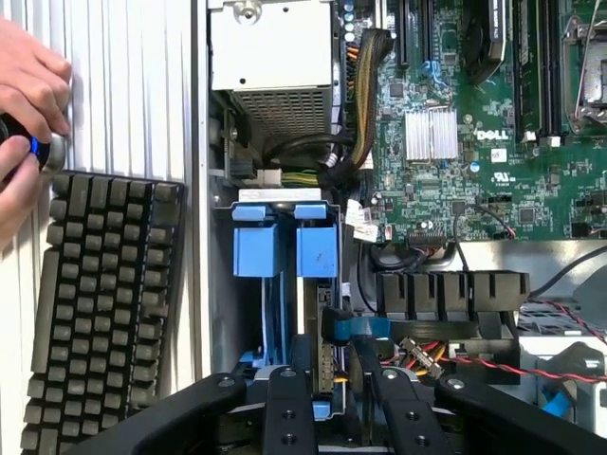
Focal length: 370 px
Q1. How far is the keyboard at pixel (100, 314) away from the motherboard at pixel (474, 142)? Answer in cm. Format: JSON
A1. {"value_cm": 37.4}

Q2. Depth comparison between the keyboard at pixel (100, 314) and point (432, 322): which is farther? Format: JSON
A2. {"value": "keyboard at pixel (100, 314)"}

Q3. what is distance between point (174, 364) and point (128, 198)
Answer in cm. Format: JSON
A3. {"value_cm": 16.7}

Q4. Is the motherboard at pixel (474, 142) less than 17 cm out from the lens? Format: JSON
A4. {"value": false}

Q5. What's the length of the vector from point (20, 363) to point (432, 322)? Answer in cm. Format: JSON
A5. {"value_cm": 40.9}

Q6. Straight-line distance, point (146, 227) to point (375, 265)? Answer in cm. Format: JSON
A6. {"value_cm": 21.1}

